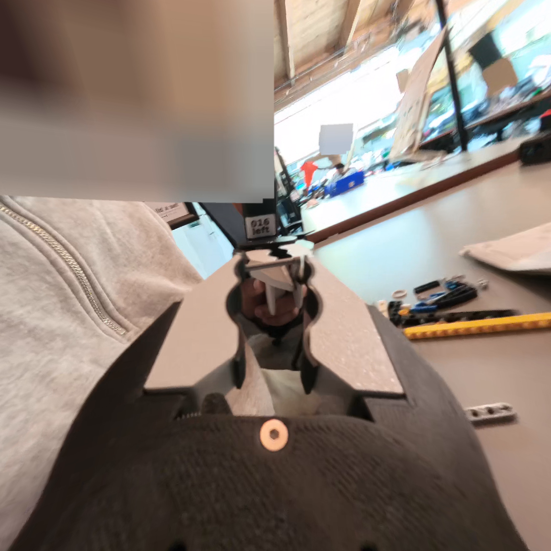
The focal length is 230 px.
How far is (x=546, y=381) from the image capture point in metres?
0.140

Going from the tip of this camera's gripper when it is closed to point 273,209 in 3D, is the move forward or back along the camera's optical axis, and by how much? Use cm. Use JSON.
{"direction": "forward", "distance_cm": 13.8}

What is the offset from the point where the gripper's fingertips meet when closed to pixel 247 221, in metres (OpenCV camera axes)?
(-0.035, -0.055, 0.141)

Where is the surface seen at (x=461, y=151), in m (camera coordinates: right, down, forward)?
(1.058, -0.708, 1.318)

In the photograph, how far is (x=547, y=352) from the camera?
0.155 metres

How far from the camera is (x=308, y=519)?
1.55 inches

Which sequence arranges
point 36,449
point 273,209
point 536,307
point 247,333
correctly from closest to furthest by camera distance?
point 36,449
point 536,307
point 273,209
point 247,333

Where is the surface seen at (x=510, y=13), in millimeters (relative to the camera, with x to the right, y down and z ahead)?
(4181, -4655, 4110)

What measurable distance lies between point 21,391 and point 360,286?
35.3 centimetres

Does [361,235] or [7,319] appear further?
[361,235]

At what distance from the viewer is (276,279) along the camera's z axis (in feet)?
0.583

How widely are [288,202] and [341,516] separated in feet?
7.657

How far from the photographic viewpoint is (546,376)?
0.468 ft

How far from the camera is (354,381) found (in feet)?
0.212

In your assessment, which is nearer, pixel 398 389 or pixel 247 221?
pixel 398 389

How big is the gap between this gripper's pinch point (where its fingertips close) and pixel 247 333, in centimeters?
20.7

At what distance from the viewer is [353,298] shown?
0.317 feet

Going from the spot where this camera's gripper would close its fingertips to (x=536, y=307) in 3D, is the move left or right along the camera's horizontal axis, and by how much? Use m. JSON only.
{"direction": "right", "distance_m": 0.214}

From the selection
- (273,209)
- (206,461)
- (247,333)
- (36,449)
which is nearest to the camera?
(206,461)

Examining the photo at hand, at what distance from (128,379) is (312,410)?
17.2 cm

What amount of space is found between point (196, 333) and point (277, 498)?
5.1cm

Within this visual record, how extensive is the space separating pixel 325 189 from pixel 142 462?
2138 millimetres

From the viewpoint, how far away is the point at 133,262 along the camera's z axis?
0.224 m

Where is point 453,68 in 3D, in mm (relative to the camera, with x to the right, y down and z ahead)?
(914, -1064, 1188)

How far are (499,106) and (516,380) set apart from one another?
3184mm

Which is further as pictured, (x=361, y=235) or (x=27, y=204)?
(x=361, y=235)

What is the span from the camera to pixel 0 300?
0.120 metres
